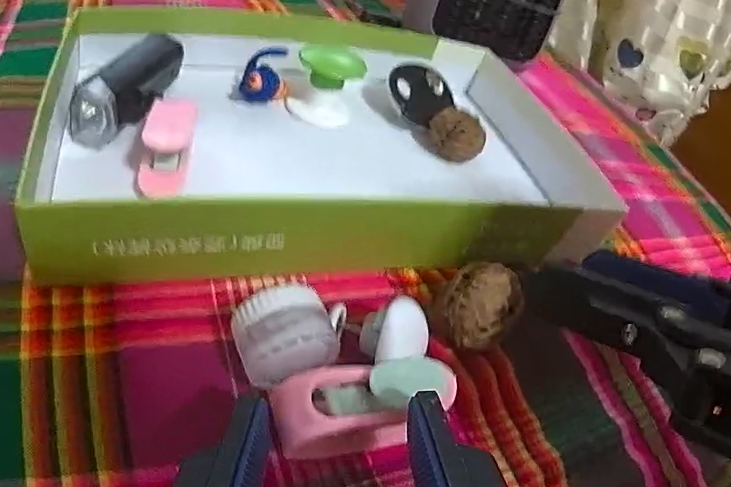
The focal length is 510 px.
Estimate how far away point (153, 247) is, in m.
0.140
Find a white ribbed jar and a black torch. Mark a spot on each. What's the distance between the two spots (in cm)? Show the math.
White ribbed jar: pixel (284, 336), depth ≈ 12.8 cm
Black torch: pixel (128, 102), depth ≈ 17.9 cm
Difference in the image plane ≈ 10.8 cm
Depth difference = 17.9 - 12.8 = 5.1 cm
Straight-line distance = √(difference in the image plane² + depth difference²) = √(10.8² + 5.1²) = 11.9 cm
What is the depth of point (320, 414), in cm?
12.4
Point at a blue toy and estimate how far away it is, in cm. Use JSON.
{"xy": [263, 81], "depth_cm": 22.1}
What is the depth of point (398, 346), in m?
0.138
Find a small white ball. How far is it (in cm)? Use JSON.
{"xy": [403, 332], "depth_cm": 13.9}
